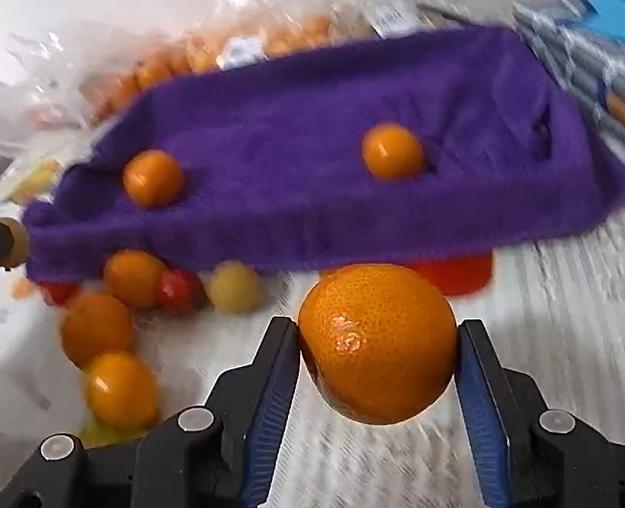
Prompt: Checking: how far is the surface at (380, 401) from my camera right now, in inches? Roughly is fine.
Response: Its depth is about 4 inches.

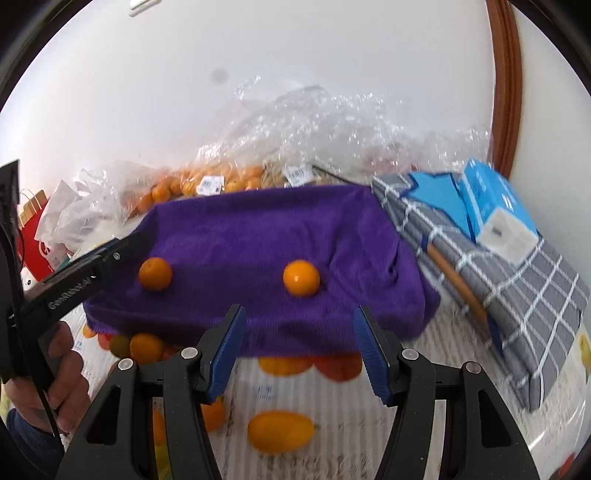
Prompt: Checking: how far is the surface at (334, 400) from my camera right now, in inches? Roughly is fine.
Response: Its depth is about 5 inches.

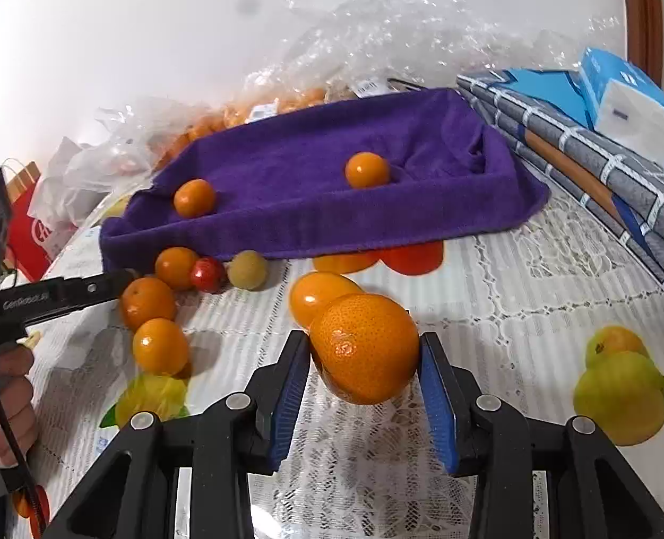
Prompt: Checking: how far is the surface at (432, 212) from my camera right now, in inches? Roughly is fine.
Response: Its depth is about 7 inches.

